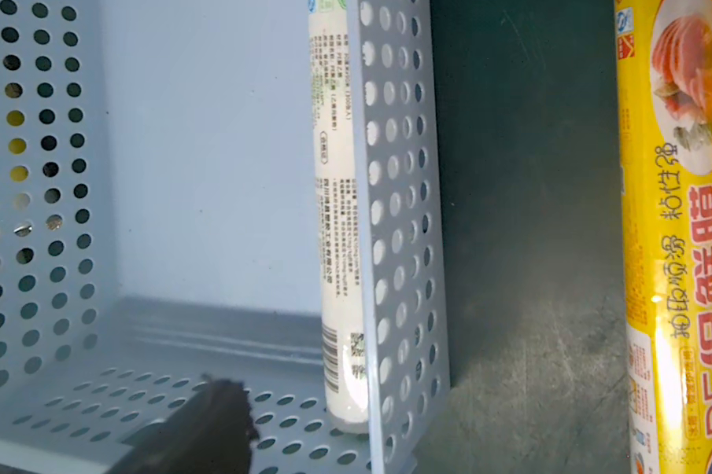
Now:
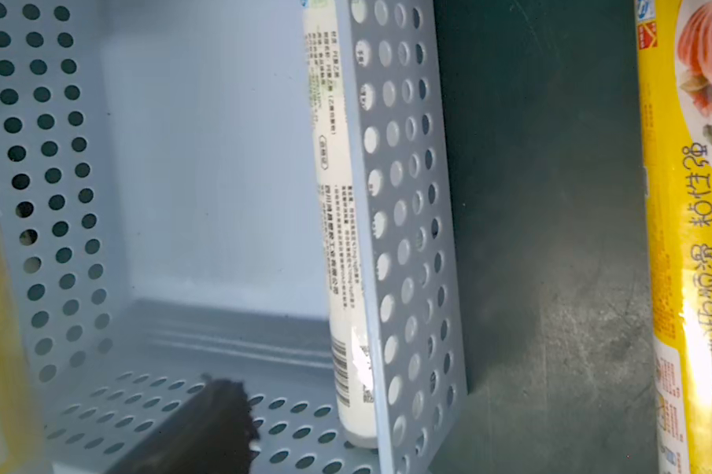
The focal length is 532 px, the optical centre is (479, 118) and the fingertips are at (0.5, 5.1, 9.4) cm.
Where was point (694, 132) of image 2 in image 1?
[666, 133]
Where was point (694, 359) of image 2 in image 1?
[663, 343]
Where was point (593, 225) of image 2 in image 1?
[572, 224]
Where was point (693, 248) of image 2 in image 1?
[664, 239]
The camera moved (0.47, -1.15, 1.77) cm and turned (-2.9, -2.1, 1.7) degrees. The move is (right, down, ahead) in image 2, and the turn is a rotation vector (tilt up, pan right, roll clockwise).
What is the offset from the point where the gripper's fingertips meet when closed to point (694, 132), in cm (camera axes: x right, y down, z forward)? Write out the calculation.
Same point in image 1: (666, 133)
Lens distortion: small
With the camera's turn undone = (666, 133) rotated by (2.9, 2.1, -1.7) degrees = (688, 100)
Disparity in y = 100 − 132 = -32 px
Pixels from centre = 100 − 118 = -18 px
Depth = (focal length × move down − pixels from centre × move ahead) / disparity = (532 × (-1.15) − (-18) × 1.77) / (-32) = (-611.8 − (-31.86)) / (-32) = -579.94 / (-32) = 18.1 cm
Right of the camera = (x − centre x) × depth / focal length = (694 − 479) × 18.1 / 532 = 7.3 cm
Down from the camera = (y − centre y) × depth / focal length = (132 − 118) × 18.1 / 532 = 0.5 cm
Offset = (right, down, depth) − fingertips = (7.3, 0.5, 18.1) − (0.5, 5.1, 9.4) = (6.8, -4.6, 8.7) cm
Would the fingertips close on that exact spot? no
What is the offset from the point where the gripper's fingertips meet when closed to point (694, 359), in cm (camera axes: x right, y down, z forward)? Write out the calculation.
Same point in image 1: (663, 343)
Lens distortion: small
With the camera's turn undone = (663, 343) rotated by (2.9, 2.1, -1.7) degrees = (687, 309)
Disparity in y = 309 − 359 = -50 px
Pixels from centre = 309 − 118 = 191 px
Depth = (focal length × move down − pixels from centre × move ahead) / disparity = (532 × (-1.15) − 191 × 1.77) / (-50) = (-611.8 − 338.07) / (-50) = -949.87 / (-50) = 19.0 cm
Right of the camera ≈ 7.7 cm
Down from the camera ≈ 8.1 cm
Offset = (right, down, depth) − fingertips = (7.7, 8.1, 19.0) − (0.5, 5.1, 9.4) = (7.2, 3.0, 9.6) cm
Would the fingertips close on that exact spot? no
